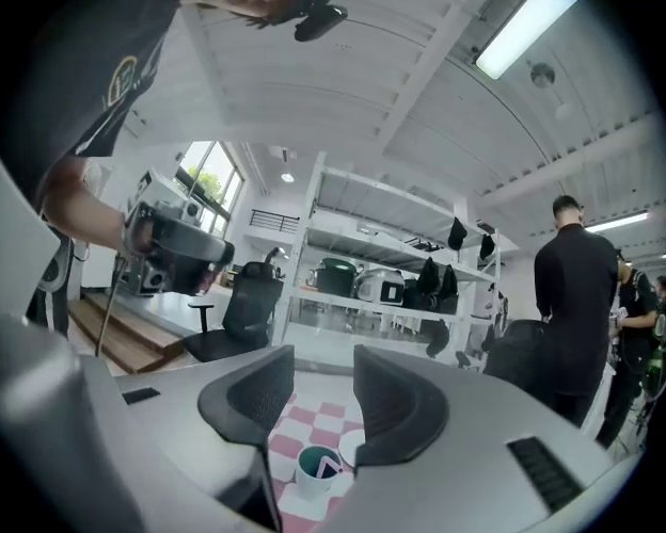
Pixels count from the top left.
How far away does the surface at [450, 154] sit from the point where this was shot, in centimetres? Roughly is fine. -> 150 cm
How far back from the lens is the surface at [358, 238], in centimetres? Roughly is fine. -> 101 cm
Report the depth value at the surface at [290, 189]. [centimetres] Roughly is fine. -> 659 cm
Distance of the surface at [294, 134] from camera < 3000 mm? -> yes
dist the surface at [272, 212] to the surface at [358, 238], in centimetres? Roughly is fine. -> 669 cm
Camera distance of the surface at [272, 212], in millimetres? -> 6661 mm
